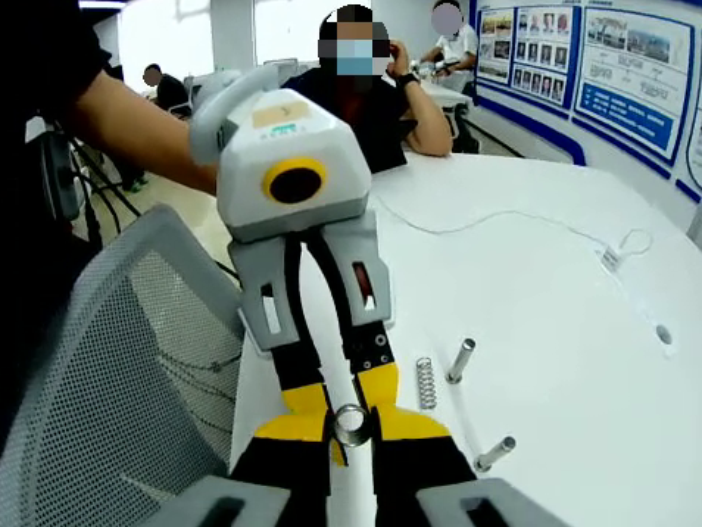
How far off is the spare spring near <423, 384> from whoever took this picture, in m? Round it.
0.28m
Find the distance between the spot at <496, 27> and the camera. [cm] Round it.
276cm
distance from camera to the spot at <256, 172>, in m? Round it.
0.12m
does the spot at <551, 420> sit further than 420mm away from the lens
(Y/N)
N
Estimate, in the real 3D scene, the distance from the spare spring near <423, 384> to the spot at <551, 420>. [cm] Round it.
14cm
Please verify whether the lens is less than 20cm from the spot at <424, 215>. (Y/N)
N
